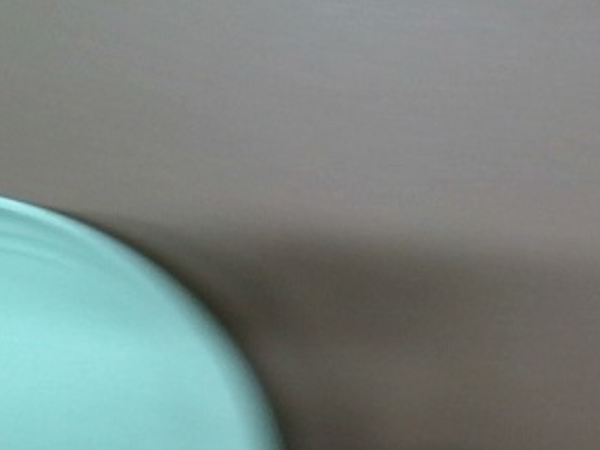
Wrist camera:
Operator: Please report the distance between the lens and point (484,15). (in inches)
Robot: Looks like 10.0in.
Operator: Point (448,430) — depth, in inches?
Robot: It's roughly 10.6in from the lens.
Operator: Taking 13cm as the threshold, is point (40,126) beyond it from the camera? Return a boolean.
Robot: True
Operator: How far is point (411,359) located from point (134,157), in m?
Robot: roughly 0.111m
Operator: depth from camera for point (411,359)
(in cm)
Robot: Close to 26.9cm.
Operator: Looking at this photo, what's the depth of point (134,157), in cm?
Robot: It's 27.2cm away.
